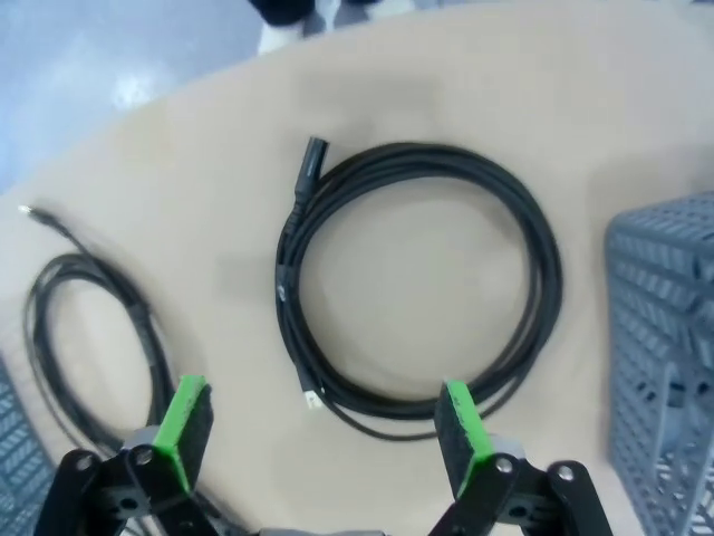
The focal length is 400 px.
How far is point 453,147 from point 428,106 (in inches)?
1.10

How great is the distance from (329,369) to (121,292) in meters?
0.147

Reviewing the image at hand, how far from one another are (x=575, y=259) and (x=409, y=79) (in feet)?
0.467

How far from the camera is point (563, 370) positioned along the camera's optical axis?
23.8cm

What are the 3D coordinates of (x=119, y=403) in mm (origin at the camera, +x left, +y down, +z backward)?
(190, 100, -277)

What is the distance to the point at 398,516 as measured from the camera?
10.94 inches

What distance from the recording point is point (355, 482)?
272 mm

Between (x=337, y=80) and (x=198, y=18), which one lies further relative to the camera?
(x=198, y=18)

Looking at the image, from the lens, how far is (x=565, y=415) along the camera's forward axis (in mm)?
246

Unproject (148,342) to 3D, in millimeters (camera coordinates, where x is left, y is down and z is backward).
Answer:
(136, 42, -240)

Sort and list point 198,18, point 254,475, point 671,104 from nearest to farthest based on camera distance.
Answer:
point 671,104 < point 254,475 < point 198,18

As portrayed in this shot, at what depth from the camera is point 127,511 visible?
3.37 inches

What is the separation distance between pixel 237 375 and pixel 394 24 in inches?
9.41

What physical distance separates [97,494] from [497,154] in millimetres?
232

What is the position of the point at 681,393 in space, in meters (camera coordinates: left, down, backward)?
(-0.153, 0.054, -0.142)

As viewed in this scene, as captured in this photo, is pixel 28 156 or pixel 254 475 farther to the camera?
pixel 28 156

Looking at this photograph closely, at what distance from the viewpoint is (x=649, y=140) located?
197mm

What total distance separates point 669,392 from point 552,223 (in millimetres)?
116

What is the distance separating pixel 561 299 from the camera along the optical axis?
219 mm

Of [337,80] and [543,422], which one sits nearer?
[337,80]

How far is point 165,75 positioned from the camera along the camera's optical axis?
36.23 inches

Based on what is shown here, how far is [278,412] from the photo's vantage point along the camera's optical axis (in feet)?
0.860

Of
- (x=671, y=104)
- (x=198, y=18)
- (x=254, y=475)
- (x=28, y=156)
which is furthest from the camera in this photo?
(x=28, y=156)
